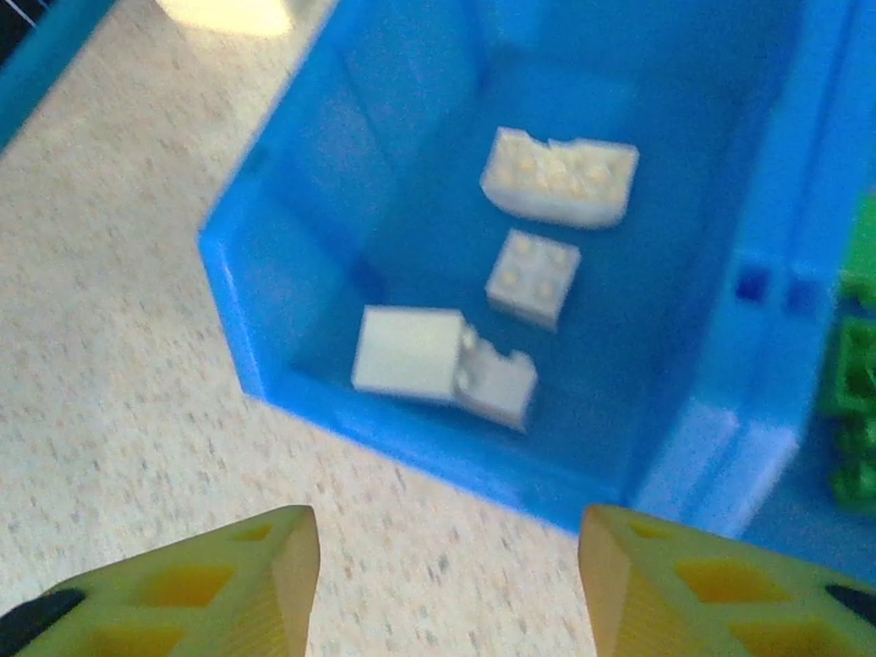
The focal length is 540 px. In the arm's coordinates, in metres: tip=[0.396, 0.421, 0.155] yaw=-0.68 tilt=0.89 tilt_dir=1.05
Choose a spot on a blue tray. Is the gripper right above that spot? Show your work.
Blue tray: at (411, 431)
Going straight down, the gripper lands at: (514, 554)
Offset right in the image ≈ -0.029 m
Offset up in the image ≈ 0.039 m
Image right, in the arm's axes = (cos(yaw), sin(yaw)) = (cos(-0.68), sin(-0.68)) = (0.778, -0.629)
Image up, in the arm's axes = (-sin(yaw), cos(yaw)) = (0.629, 0.778)
Move = offset right × image right + offset up × image up = -0.029 × (0.778, -0.629) + 0.039 × (0.629, 0.778) = (0.002, 0.049) m
Target = tip + move = (0.396, 0.421) + (0.002, 0.049) = (0.398, 0.470) m
Length of the move = √(0.002² + 0.049²) = 0.049 m
Lined up (within 0.02 m)? 0.049 ≥ 0.02, so no
